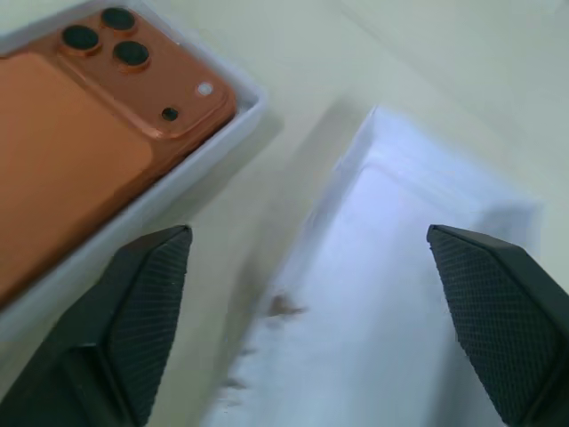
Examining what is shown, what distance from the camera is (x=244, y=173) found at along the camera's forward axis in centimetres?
16.6

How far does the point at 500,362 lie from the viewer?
6.9 cm

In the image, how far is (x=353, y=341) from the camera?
0.453ft

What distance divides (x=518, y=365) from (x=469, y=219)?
0.428 feet

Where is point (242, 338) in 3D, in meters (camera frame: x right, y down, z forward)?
(-0.014, 0.046, 0.129)

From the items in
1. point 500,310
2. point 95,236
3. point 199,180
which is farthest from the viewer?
point 199,180

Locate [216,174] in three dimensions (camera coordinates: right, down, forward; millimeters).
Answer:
(-29, -18, 163)

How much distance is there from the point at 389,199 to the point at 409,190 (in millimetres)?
15

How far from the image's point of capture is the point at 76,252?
11.4 cm

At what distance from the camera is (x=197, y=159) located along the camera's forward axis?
0.475 feet

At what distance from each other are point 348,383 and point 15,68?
178mm

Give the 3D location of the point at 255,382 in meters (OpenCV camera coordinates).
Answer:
(-0.009, 0.060, 0.124)

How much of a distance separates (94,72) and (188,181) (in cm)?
6.0

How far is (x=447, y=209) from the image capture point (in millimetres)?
183

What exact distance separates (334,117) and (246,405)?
0.488 feet

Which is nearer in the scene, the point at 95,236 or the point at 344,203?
the point at 95,236

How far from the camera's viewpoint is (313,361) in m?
0.132

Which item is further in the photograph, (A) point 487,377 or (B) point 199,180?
(B) point 199,180

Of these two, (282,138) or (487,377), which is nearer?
(487,377)

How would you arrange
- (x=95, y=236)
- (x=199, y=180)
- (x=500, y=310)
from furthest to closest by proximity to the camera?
(x=199, y=180) > (x=95, y=236) > (x=500, y=310)

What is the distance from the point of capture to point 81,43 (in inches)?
5.76

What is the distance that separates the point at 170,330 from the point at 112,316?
0.024 m

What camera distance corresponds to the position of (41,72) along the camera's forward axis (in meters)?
0.140
